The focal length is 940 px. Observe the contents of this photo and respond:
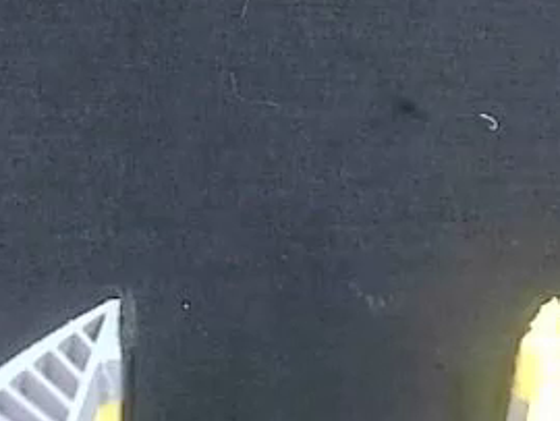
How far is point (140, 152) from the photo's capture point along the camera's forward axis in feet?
1.048

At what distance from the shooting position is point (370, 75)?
0.342 metres

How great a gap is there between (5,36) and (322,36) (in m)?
0.113

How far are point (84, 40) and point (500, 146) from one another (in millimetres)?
154

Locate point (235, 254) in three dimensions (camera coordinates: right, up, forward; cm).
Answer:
(-1.5, -1.5, 31.8)

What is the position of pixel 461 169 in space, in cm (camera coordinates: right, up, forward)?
(6.5, 1.5, 34.0)

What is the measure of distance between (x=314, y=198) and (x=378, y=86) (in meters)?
0.049

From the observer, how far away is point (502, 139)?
34.6cm

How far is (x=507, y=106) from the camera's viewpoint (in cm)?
34.9

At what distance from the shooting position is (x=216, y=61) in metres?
0.332

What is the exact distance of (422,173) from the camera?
33.7 cm

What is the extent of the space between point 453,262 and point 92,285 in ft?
0.407

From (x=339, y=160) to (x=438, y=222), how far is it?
41 mm

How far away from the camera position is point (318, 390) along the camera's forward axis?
1.026ft

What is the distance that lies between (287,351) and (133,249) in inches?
2.40

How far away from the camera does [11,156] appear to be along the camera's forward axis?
31.1 centimetres

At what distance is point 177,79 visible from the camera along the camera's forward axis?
0.328m

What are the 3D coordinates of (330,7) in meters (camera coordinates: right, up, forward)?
(0.019, 0.075, 0.345)
